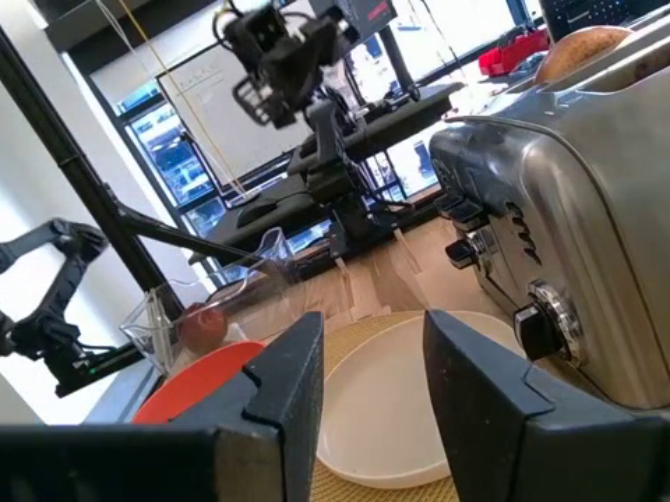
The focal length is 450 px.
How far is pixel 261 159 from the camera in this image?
11.460 ft

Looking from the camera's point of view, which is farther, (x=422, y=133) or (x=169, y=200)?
(x=169, y=200)

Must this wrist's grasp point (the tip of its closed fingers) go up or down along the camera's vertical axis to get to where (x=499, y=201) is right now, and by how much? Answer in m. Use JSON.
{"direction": "up", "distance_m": 0.050}

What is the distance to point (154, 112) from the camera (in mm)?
3528

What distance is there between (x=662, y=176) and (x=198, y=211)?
375.7 cm

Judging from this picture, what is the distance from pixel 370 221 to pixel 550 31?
2.081 meters

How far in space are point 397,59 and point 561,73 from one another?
1248mm

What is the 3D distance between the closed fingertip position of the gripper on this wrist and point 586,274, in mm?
161

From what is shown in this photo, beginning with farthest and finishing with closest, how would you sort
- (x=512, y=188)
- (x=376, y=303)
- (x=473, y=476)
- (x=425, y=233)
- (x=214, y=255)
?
(x=214, y=255) → (x=425, y=233) → (x=376, y=303) → (x=512, y=188) → (x=473, y=476)

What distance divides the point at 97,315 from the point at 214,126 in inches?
65.81

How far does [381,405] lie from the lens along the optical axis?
372 mm

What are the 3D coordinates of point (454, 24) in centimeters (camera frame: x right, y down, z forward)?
(87.6, -166.5, 331.0)

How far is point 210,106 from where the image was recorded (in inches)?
133.90

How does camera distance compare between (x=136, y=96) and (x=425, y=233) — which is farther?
(x=136, y=96)

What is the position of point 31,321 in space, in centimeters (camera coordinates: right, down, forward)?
(-52.3, 12.1, 77.0)

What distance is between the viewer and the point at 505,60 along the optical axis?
2923 mm

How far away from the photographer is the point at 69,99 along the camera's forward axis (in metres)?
3.334

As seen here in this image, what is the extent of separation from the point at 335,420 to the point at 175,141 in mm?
3594

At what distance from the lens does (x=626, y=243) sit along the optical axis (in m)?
0.210

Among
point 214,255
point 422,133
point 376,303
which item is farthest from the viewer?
point 422,133

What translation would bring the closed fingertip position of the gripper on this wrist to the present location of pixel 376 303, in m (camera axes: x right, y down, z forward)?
(0.043, 0.049, 0.475)

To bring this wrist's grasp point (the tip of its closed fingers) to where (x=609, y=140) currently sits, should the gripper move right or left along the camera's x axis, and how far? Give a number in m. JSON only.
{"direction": "right", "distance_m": 0.119}

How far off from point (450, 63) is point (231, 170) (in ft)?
6.038

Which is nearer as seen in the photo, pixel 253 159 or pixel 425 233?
pixel 425 233

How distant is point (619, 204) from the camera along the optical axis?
20.6cm

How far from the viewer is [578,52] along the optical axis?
335 millimetres

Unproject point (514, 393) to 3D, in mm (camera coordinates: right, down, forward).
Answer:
(26, 21, 65)
